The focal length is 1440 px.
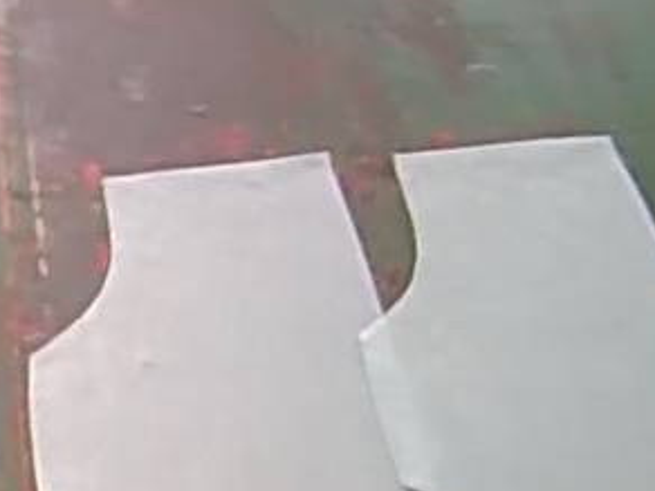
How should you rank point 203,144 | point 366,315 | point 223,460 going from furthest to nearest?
point 203,144 → point 366,315 → point 223,460

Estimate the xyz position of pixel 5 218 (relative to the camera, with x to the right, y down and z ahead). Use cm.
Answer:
(-16.1, -1.3, 72.1)

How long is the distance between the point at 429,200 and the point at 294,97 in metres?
0.10

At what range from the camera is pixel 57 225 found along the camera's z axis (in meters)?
0.73

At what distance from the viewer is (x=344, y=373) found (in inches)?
25.94

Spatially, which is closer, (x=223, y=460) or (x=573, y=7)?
(x=223, y=460)

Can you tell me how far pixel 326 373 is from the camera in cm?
65.7

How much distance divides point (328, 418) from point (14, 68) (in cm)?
29.4

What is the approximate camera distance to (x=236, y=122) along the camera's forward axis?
775mm

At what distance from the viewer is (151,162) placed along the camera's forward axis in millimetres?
757

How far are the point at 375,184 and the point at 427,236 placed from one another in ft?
0.15

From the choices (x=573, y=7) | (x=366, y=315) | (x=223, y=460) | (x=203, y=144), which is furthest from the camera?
(x=573, y=7)

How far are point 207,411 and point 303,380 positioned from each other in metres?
0.05

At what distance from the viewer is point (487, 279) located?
27.74 inches

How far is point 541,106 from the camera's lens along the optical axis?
2.622 ft

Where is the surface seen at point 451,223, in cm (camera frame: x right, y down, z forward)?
(6.3, -1.1, 72.9)

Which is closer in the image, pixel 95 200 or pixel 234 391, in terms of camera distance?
pixel 234 391

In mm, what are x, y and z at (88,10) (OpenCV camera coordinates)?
(-139, -136, 843)

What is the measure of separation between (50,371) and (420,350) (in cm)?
17.1

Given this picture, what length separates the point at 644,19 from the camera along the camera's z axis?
863mm

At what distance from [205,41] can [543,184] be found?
0.21 metres

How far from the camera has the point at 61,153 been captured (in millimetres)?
761

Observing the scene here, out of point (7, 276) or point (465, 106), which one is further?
point (465, 106)
